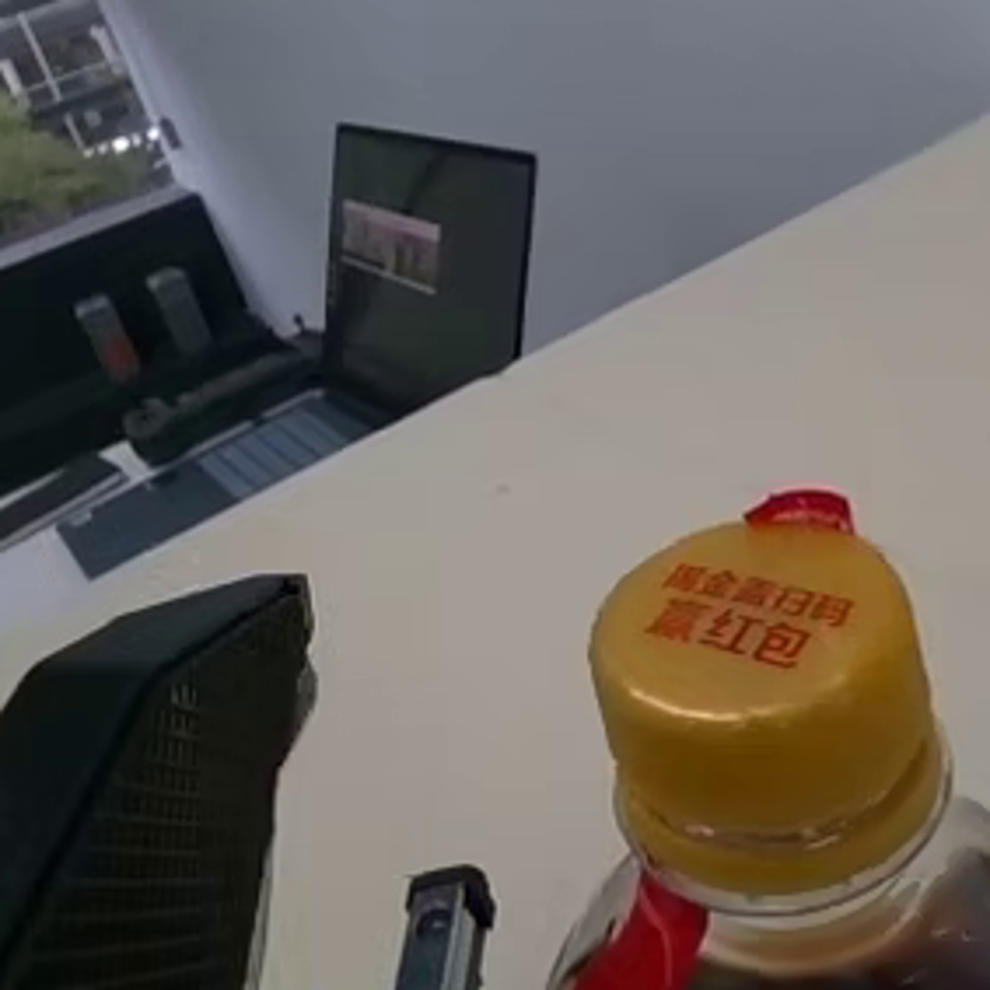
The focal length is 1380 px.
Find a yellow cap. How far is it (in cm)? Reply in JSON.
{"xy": [760, 676], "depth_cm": 10.2}
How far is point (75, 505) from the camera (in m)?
0.971
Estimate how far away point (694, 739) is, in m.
0.101
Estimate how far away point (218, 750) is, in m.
0.082
